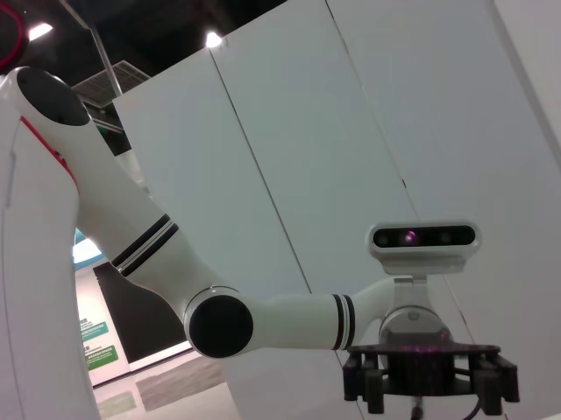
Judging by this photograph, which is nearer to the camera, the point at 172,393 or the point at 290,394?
the point at 290,394

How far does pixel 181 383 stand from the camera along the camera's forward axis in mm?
4378

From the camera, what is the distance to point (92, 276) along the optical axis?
493.8cm

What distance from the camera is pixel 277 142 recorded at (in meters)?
1.406

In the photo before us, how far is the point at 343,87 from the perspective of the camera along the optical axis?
136.9cm

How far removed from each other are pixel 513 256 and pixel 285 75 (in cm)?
72.7

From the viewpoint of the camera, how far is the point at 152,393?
4.421 meters

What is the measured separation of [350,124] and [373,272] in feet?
1.255

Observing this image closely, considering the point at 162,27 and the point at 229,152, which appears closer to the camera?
the point at 229,152

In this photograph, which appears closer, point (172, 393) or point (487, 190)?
point (487, 190)

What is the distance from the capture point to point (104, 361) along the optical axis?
4.882m

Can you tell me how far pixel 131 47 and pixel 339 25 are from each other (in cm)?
296.5

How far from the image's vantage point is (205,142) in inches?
57.55

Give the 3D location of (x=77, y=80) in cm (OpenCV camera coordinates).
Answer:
(-150.1, -94.3, 384.9)

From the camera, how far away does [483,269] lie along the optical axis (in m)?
1.272

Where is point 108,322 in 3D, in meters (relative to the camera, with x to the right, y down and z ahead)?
(-1.628, 1.014, 4.885)

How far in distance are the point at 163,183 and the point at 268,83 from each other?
405 mm

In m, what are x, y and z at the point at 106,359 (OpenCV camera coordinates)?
(-1.640, 1.347, 4.878)

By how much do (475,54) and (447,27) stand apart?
98 mm

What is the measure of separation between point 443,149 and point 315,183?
32.7 cm

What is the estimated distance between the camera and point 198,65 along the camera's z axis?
1.481m
